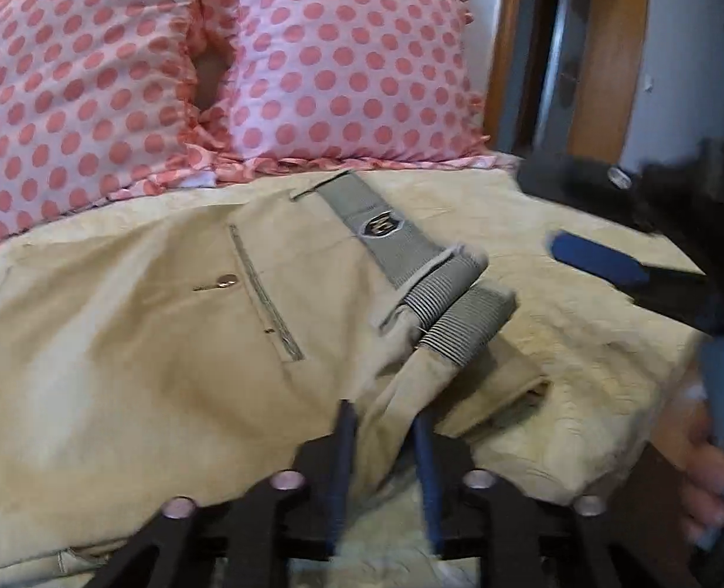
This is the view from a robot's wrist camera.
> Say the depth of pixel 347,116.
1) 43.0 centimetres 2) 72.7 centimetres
1)
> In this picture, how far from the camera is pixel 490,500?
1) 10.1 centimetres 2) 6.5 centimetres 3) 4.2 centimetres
2)
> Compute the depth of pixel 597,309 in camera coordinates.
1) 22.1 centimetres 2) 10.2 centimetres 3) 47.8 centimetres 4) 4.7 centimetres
1)
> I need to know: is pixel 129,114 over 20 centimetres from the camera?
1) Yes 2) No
1)
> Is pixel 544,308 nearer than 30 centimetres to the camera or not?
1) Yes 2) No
1)
